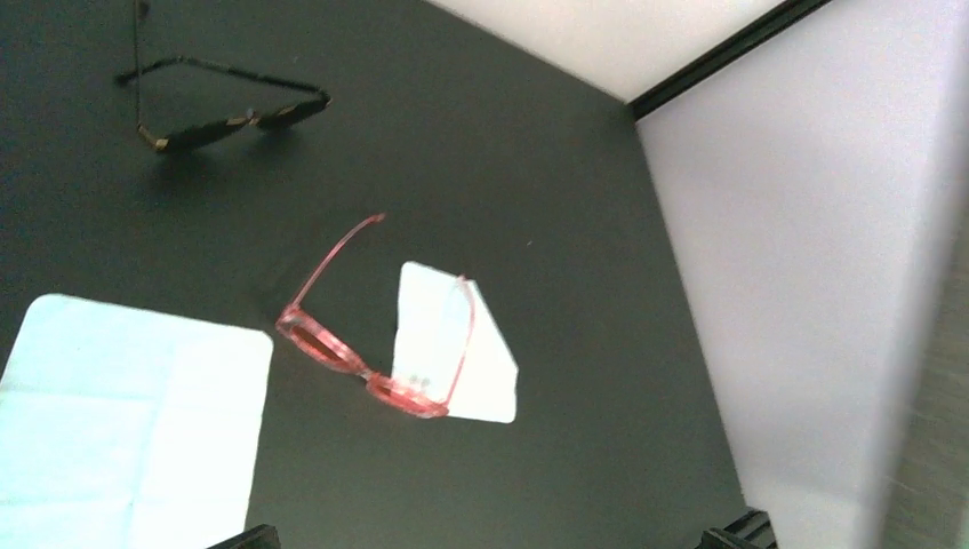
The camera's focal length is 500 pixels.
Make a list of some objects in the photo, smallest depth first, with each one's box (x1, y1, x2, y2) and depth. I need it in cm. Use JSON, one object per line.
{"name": "white paper piece", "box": [0, 294, 272, 549], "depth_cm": 28.6}
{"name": "red eyeglasses", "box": [275, 214, 474, 419], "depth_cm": 37.7}
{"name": "white paper piece", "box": [392, 262, 518, 423], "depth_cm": 45.1}

